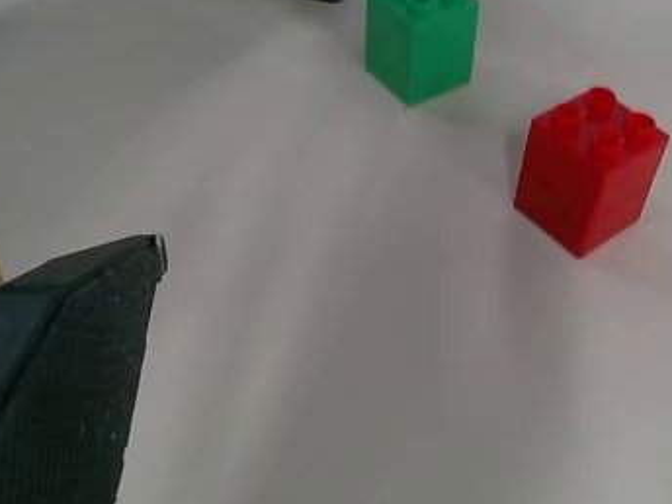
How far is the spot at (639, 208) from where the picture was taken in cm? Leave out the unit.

25.2

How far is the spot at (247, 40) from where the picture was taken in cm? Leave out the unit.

33.4

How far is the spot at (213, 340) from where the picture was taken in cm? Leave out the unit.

23.2

